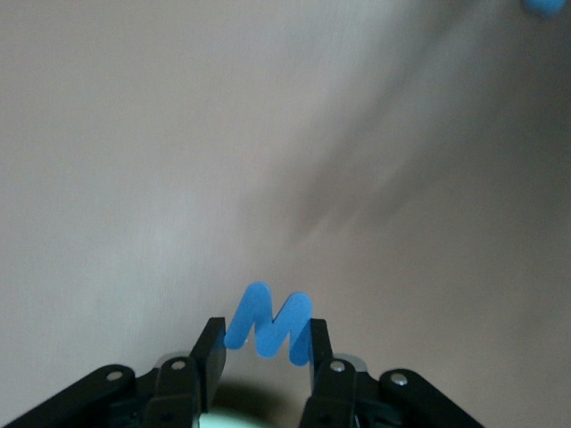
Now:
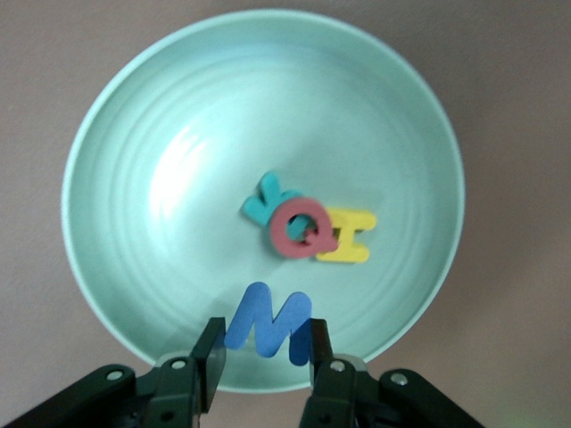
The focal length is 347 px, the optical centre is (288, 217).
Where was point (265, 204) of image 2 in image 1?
out of view
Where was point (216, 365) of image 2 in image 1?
on the gripper
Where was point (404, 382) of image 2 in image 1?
on the gripper
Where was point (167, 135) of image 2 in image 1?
out of view
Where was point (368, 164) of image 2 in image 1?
out of view
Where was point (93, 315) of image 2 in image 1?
out of view
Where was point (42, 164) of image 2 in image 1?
out of view
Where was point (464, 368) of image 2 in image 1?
out of view
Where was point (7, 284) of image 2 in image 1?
out of view
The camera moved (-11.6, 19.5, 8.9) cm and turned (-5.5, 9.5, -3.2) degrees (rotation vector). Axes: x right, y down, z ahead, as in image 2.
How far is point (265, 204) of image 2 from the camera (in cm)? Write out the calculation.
Same point in image 1: out of view, so can't triangulate
Depth by eye ≈ 18.8 cm
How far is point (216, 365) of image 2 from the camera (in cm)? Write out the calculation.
Same point in image 1: it moves with the camera, so can't triangulate
Depth by eye ≈ 14.2 cm
